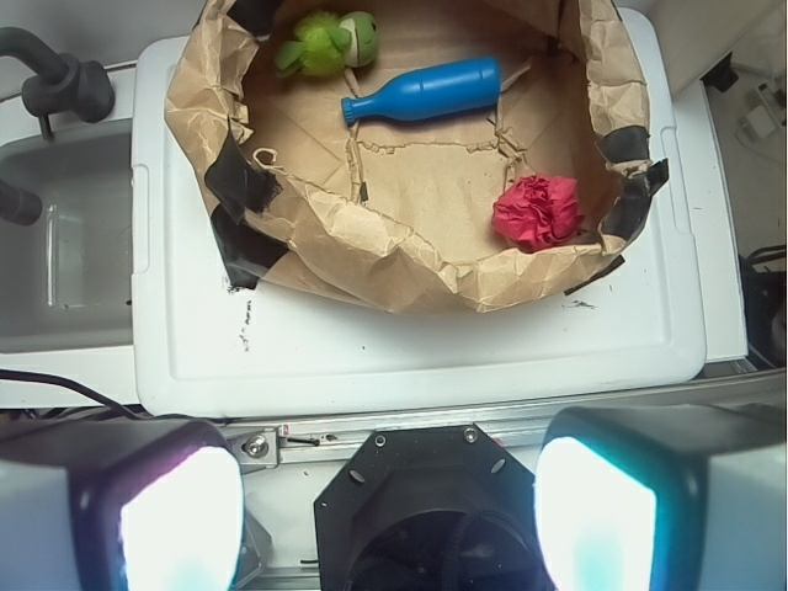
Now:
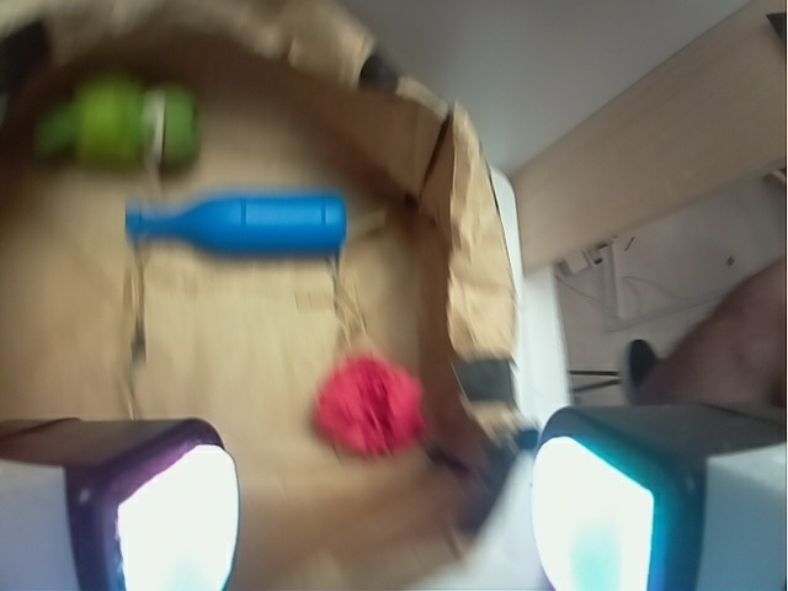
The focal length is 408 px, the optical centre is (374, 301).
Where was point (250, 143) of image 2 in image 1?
[413, 35]
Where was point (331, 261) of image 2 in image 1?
[492, 118]
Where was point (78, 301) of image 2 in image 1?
[320, 171]
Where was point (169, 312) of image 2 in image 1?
[378, 170]
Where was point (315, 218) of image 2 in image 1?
[475, 75]
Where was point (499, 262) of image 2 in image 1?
[625, 60]
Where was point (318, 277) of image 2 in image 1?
[482, 130]
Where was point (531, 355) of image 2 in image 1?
[685, 173]
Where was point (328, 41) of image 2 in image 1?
out of view
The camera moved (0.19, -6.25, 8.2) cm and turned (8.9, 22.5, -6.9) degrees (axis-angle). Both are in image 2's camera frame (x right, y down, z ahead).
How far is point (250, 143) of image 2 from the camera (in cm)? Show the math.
In image 1: (413, 35)
Lens distortion: too large to triangulate
Depth: about 24.2 cm
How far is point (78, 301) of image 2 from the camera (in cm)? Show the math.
In image 1: (320, 171)
Lens distortion: too large to triangulate
Depth: about 19.6 cm
